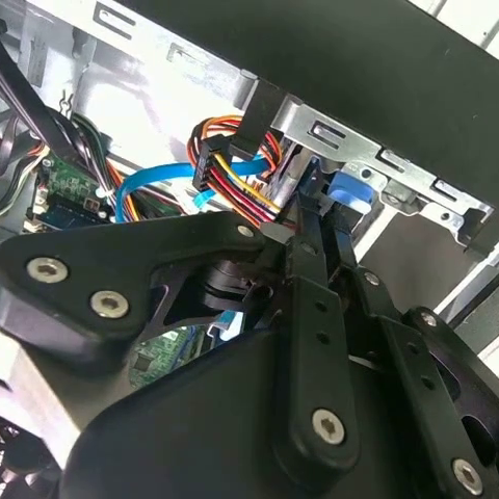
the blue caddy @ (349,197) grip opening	1 centimeter
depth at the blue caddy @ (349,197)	15 centimeters
